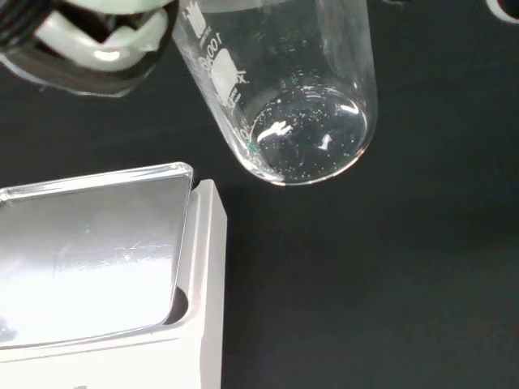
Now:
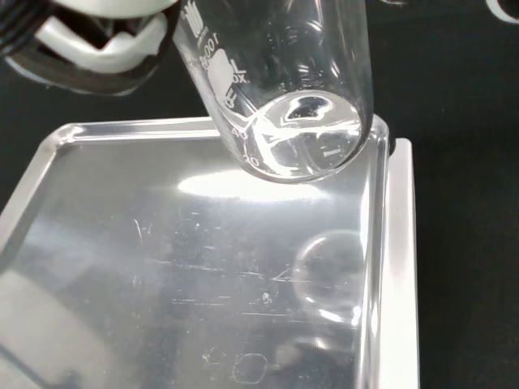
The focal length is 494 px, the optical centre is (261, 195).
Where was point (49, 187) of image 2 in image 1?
out of view
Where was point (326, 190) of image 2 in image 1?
[159, 205]
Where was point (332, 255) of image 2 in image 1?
[160, 233]
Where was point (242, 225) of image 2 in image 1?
[111, 228]
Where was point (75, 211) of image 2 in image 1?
[5, 237]
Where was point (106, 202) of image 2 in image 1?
[26, 229]
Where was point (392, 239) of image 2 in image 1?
[197, 227]
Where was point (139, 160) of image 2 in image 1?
[46, 205]
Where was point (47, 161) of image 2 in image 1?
out of view
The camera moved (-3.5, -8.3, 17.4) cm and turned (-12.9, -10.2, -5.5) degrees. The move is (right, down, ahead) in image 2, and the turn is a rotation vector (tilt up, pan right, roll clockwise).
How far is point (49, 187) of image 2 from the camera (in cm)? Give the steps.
Match in image 1: out of view, so can't triangulate
Depth by eye ≈ 26.2 cm
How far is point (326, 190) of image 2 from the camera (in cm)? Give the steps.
Match in image 1: (159, 205)
Lens distortion: small
With the camera's turn undone = (159, 205) rotated by (12.9, 10.2, 5.5) degrees = (252, 87)
Shift in y = 87 - 190 = -103 px
Pixels from centre = 87 - 195 = -108 px
Depth = (focal length × move down - pixels from centre × move ahead) / shift = (494 × (-8.3) - (-108) × 17.4) / (-103) = (-4100.2 - (-1879.2)) / (-103) = -2221 / (-103) = 21.6 cm
